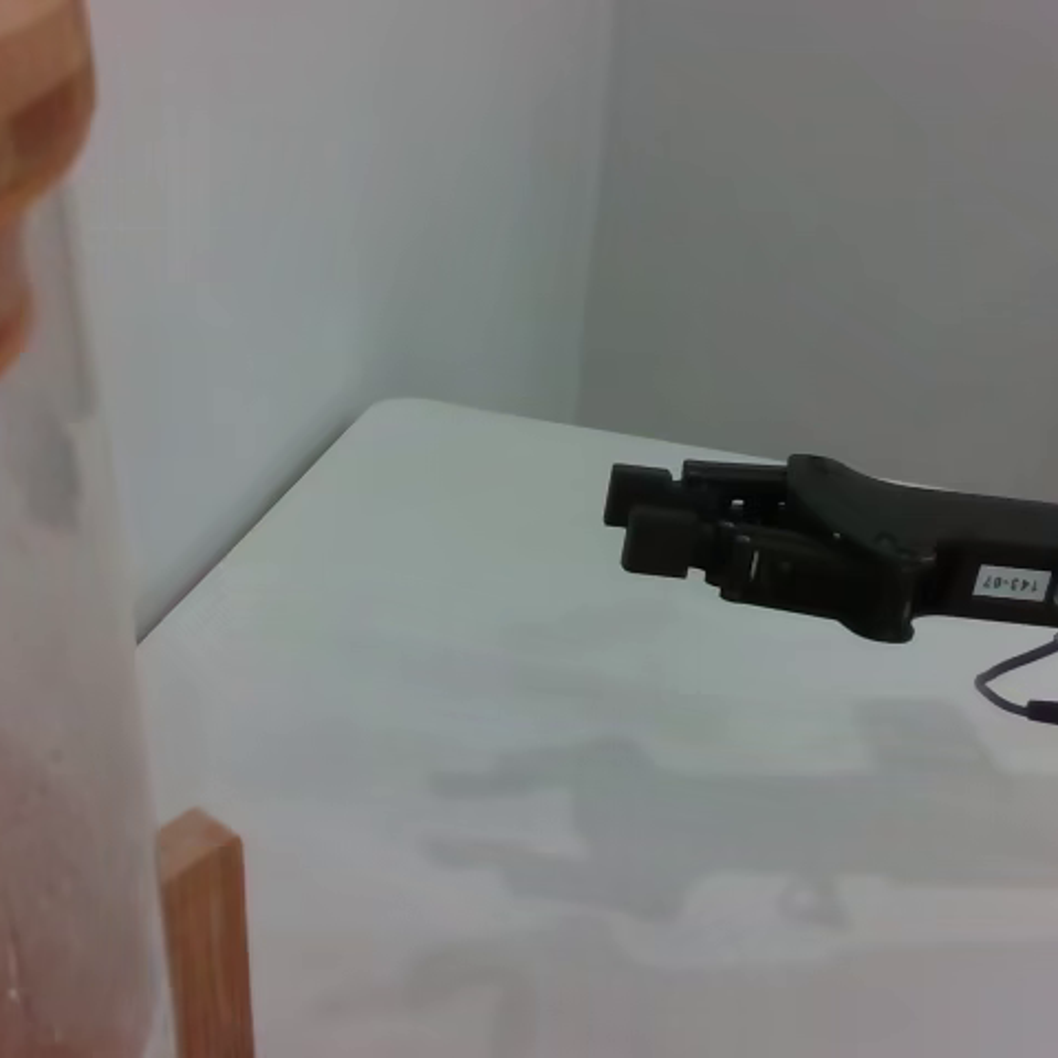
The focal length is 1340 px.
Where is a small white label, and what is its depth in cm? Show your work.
Pixel: (1001, 583)
Endpoints: (978, 580), (1048, 587)
Size in pixels = √((1048 − 978)² + (587 − 580)²) = 70 px
Actual size ≈ 2.0 cm
Depth = focal length × actual size / size in pixels = 1340 × 2.0 / 70 = 38.3 cm
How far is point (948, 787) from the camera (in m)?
0.494
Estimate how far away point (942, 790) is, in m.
0.493
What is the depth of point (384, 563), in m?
0.595
